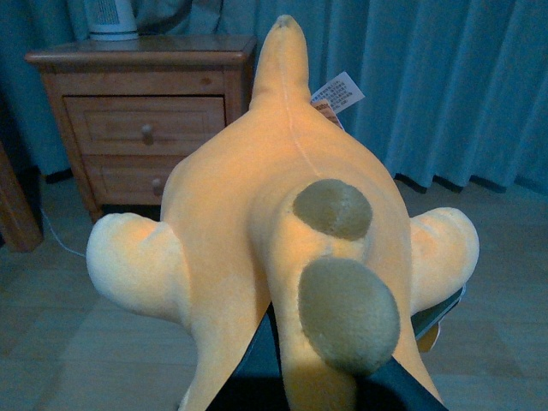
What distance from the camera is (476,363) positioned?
664mm

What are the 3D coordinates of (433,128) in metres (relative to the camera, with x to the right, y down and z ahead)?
(0.554, -0.281, 1.175)

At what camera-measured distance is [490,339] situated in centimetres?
71.2

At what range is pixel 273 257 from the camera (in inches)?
2.90

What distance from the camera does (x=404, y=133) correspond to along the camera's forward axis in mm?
1205

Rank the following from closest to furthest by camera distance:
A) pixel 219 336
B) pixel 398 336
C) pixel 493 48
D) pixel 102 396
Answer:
1. pixel 398 336
2. pixel 219 336
3. pixel 102 396
4. pixel 493 48

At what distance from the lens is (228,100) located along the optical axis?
2.679 feet

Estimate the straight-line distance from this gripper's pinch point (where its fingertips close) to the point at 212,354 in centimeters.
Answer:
4.1

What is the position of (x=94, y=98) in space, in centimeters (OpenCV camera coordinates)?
(-44.4, -27.5, 83.7)

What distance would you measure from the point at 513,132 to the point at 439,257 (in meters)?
1.262

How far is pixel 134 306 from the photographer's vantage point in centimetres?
13.6

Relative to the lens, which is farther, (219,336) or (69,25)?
(69,25)

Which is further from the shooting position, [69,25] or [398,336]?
[69,25]

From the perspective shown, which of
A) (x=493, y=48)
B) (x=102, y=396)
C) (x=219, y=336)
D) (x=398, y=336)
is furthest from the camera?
(x=493, y=48)

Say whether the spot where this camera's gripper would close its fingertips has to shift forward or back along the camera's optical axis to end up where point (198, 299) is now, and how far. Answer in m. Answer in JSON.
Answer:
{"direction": "forward", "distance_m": 0.027}

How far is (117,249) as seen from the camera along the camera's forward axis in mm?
140

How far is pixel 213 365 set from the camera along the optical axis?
0.113 meters

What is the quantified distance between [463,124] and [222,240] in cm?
126.7

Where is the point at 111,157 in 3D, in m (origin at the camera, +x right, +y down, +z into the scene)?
(-0.438, -0.138, 0.916)

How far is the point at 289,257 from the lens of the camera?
70 millimetres

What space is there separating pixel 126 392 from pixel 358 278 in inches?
27.61

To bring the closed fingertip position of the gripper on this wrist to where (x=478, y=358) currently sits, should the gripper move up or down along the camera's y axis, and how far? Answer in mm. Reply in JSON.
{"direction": "down", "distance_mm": 277}

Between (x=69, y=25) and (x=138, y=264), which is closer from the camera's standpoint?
(x=138, y=264)

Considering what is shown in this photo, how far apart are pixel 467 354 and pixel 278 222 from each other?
778 mm

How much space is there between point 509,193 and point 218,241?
4.218ft

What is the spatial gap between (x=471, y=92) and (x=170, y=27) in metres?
1.001

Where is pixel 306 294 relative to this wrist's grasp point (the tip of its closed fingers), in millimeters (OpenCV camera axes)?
(-2, -6, -36)
